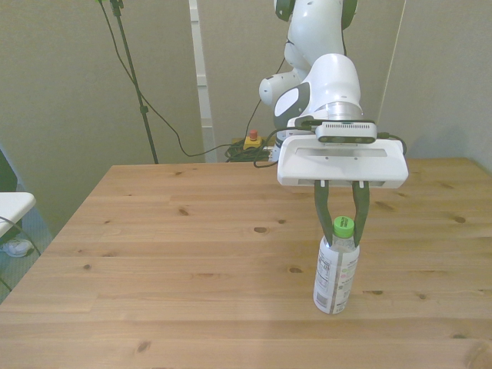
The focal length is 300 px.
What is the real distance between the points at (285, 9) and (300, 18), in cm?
4.7
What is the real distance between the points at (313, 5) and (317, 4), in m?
0.01
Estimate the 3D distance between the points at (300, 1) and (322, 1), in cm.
12.2
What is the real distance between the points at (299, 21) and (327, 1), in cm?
16.5
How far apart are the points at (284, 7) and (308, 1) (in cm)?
10.9
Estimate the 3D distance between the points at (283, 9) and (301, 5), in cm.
4.9
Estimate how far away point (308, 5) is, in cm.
66.5
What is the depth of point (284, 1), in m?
0.75
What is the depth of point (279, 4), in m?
0.78
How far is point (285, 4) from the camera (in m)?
0.75
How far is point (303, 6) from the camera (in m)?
0.74
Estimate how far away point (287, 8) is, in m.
0.76
